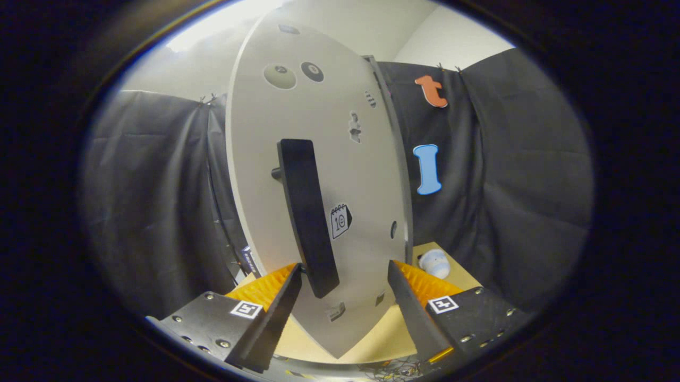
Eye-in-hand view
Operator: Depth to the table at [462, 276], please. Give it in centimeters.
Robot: 58.1 cm.
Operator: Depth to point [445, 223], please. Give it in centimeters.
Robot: 102.4 cm.
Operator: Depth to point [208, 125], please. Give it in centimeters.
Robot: 85.7 cm.
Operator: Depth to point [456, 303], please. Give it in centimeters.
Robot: 6.2 cm.
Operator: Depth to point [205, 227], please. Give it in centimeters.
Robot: 84.3 cm.
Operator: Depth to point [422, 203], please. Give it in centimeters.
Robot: 100.8 cm.
